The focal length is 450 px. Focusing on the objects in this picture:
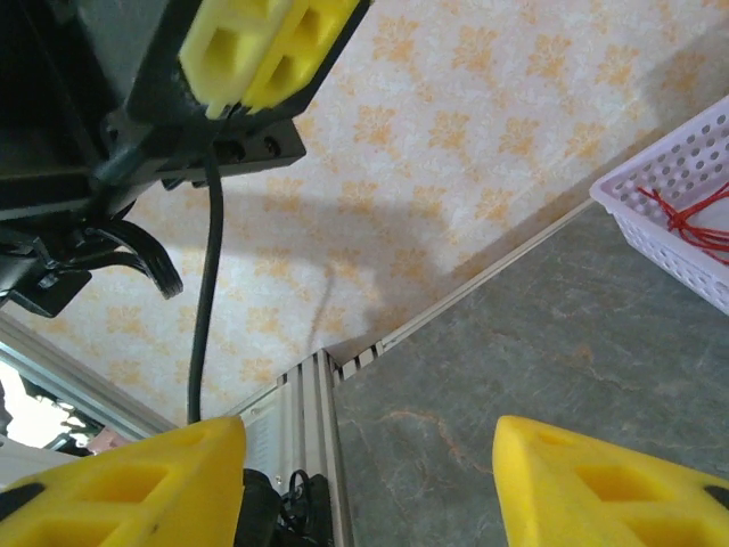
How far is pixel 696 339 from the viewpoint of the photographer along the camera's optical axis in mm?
352

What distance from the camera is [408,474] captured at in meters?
0.43

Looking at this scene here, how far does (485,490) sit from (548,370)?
0.12 metres

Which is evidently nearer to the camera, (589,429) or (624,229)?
(589,429)

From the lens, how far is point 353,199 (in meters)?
0.58

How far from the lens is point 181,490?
0.208ft

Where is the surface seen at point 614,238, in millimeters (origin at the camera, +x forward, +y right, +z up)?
(477, 265, 34)

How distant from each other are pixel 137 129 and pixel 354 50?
46.3 cm

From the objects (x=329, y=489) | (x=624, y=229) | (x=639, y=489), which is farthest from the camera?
(x=329, y=489)

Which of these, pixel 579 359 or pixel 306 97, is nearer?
pixel 306 97

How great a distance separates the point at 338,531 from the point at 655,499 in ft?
1.39

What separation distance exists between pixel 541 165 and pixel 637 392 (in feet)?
1.11

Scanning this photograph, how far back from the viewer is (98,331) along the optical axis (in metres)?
0.61

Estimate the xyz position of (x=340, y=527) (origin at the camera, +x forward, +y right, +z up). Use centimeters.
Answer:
(42.6, -2.8, -24.8)

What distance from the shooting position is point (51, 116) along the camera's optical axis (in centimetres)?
9.5

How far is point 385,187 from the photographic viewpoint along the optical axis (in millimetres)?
575

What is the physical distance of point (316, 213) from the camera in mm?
577
